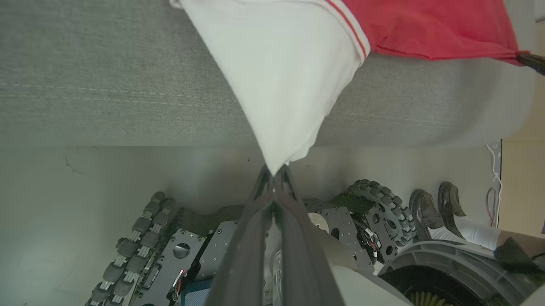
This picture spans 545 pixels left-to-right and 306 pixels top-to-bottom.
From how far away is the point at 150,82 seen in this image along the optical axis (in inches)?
5.88

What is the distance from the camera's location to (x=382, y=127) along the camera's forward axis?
25.2cm

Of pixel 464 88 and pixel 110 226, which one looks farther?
pixel 110 226

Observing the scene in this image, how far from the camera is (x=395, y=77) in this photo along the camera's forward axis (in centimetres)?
21.9

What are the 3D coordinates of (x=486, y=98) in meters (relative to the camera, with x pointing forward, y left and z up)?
(0.291, -0.313, 0.071)

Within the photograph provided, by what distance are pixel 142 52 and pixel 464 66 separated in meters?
0.359

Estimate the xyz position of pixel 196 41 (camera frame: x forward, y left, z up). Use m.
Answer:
(0.149, 0.053, 0.075)

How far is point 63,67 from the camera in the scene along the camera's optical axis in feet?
0.420

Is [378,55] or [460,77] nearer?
[378,55]

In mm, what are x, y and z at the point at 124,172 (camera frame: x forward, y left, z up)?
(369, 262, -46)

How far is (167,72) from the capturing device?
0.150m

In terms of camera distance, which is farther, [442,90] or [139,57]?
[442,90]

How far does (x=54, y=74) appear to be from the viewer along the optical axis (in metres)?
0.127

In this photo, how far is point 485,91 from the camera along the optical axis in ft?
0.940

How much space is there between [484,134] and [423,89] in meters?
0.199

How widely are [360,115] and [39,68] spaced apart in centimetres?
26.9

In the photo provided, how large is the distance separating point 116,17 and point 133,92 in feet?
0.158

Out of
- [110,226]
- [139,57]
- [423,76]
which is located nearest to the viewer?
[139,57]

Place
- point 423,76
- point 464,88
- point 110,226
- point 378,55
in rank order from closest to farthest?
1. point 378,55
2. point 423,76
3. point 464,88
4. point 110,226

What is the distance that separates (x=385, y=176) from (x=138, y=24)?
2.414 feet

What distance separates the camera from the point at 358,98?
21.9cm

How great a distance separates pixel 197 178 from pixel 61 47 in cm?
33.4

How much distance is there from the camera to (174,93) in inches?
6.23
